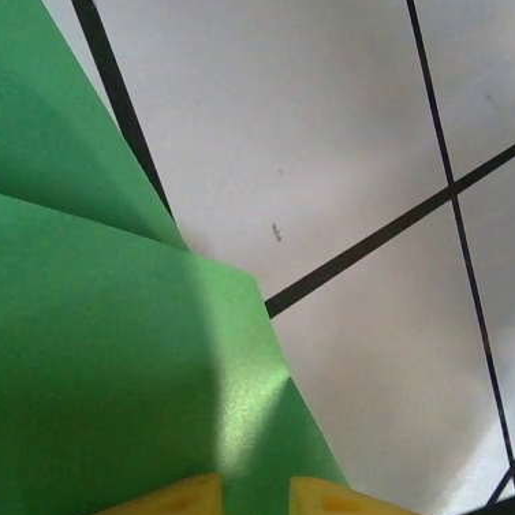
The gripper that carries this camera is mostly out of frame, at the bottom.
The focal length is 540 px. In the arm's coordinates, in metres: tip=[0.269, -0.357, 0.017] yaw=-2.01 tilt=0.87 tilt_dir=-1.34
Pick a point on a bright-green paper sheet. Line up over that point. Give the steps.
Bright-green paper sheet: pixel (26, 365)
Where the gripper would land: (245, 500)
Error right in the picture: about -0.039 m
Error up in the picture: about 0.026 m
Picture right, in the arm's axes = (cos(yaw), sin(yaw)) = (cos(-2.01), sin(-2.01)) = (-0.425, -0.905)
Picture up, in the arm's axes = (-sin(yaw), cos(yaw)) = (0.905, -0.425)
Move = error right * picture right + error up * picture up = -0.039 * (-0.425, -0.905) + 0.026 * (0.905, -0.425) = (0.040, 0.024) m
New position = tip + move = (0.269, -0.357) + (0.040, 0.024) = (0.309, -0.333) m
Distance to move = sqrt(0.040^2 + 0.024^2) = 0.047 m
Lined up to begin with (within 0.02 m)? 0.047 >= 0.02, so no
